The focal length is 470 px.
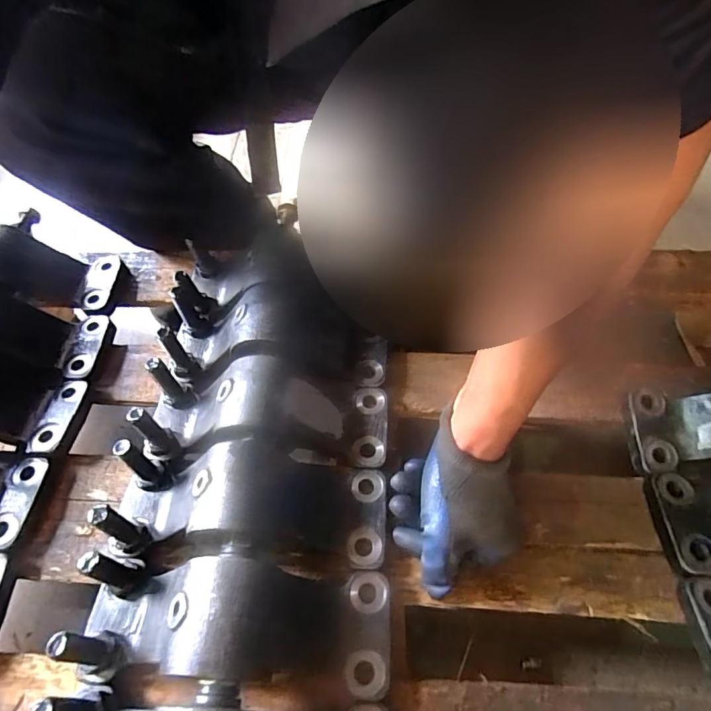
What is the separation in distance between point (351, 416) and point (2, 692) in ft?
1.10

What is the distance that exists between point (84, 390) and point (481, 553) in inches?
16.01

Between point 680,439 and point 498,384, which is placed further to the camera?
point 680,439

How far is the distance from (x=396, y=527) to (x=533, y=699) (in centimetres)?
14.7

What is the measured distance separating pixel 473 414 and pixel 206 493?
204mm

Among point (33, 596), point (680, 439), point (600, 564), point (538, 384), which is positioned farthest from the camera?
point (33, 596)

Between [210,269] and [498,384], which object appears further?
[210,269]

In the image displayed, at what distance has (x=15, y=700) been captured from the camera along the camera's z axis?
1.132ft

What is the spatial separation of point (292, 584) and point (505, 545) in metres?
0.16

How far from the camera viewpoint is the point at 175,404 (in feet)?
1.50

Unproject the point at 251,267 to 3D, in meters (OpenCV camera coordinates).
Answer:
(-0.107, -0.090, 0.480)

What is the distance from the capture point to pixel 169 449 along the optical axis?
43.3 centimetres

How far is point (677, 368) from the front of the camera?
1.596 ft

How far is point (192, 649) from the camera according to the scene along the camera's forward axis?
28.3 cm

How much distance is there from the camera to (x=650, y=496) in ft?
1.36

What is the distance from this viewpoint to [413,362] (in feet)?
1.65

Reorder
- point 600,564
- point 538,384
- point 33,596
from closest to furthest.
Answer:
1. point 538,384
2. point 600,564
3. point 33,596

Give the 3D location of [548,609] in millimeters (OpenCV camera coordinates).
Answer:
(153, 201, 371)

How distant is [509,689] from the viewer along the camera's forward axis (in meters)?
0.34

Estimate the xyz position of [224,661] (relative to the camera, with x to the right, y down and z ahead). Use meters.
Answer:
(-0.078, 0.181, 0.278)

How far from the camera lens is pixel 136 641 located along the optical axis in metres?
0.34

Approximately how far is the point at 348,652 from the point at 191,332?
332 millimetres

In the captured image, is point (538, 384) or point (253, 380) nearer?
point (538, 384)
